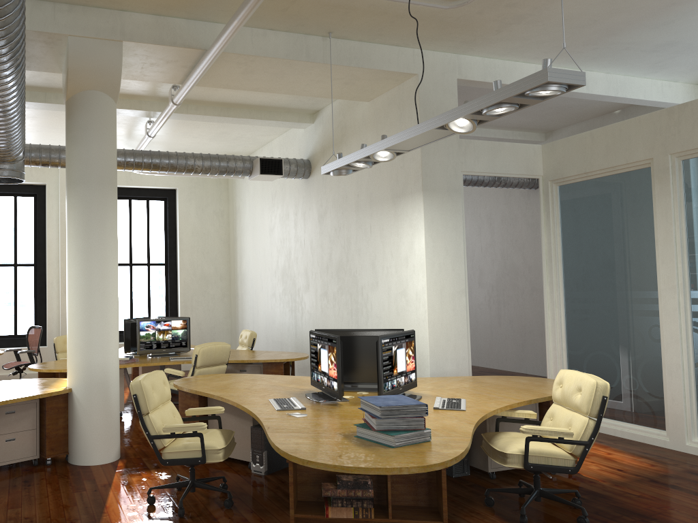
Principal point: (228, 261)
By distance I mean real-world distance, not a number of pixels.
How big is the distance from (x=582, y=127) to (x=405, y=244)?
537 centimetres

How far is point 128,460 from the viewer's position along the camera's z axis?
6022 millimetres

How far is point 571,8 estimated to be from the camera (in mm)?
6080

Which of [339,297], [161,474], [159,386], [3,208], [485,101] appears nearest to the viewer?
[485,101]

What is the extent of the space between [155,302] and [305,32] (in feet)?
51.1

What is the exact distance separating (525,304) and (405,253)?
5.57 m

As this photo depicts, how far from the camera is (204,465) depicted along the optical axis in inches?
228

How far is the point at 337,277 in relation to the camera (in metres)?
8.84

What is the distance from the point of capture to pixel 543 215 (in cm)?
750

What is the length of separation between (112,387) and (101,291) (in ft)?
3.15

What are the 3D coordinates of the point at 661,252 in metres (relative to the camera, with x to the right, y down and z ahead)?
(4.38, -0.09, 6.11)

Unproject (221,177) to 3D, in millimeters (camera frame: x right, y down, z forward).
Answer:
(-145, -1726, 12396)

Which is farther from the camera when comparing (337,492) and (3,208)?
(3,208)

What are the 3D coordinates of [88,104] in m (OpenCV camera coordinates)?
(-1.40, -1.57, 6.06)

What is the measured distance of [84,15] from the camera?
19.1ft

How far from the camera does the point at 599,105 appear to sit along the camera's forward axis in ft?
30.7

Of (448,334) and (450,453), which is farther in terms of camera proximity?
(448,334)

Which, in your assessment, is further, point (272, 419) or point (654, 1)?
point (654, 1)

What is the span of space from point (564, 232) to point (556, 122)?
3.90m

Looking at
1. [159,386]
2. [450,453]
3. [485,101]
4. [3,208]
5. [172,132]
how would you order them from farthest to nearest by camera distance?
[3,208]
[172,132]
[159,386]
[485,101]
[450,453]

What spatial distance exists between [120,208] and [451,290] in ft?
50.0

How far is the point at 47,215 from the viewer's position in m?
12.3

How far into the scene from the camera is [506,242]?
11.9 meters
